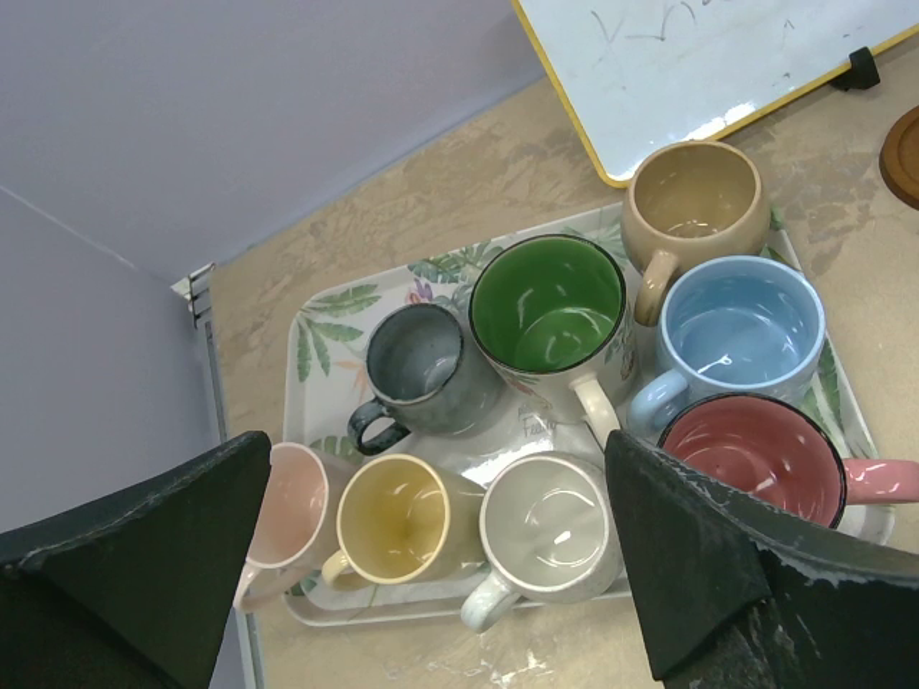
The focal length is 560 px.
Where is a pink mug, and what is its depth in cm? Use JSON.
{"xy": [751, 441], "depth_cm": 32.2}
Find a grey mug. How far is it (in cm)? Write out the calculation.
Pixel: (435, 402)
Edges: (372, 334), (444, 434)
Size in the image = √((444 - 372)² + (434 - 334)²) = 123 px
Physical size ≈ 9.4 cm
Depth = focal length · physical size / size in the image = 560 · 9.4 / 123 = 42.8 cm
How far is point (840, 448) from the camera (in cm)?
36.9
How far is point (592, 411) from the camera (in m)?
0.338
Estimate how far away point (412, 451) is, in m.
0.474
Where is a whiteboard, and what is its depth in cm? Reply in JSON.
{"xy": [649, 75], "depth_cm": 46.4}
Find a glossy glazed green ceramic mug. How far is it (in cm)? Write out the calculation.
Pixel: (550, 315)
Edges: (492, 261), (632, 382)
Size in the image = √((632 - 492)² + (382 - 261)²) = 185 px
Physical size ≈ 13.2 cm
Depth = focal length · physical size / size in the image = 560 · 13.2 / 185 = 40.0 cm
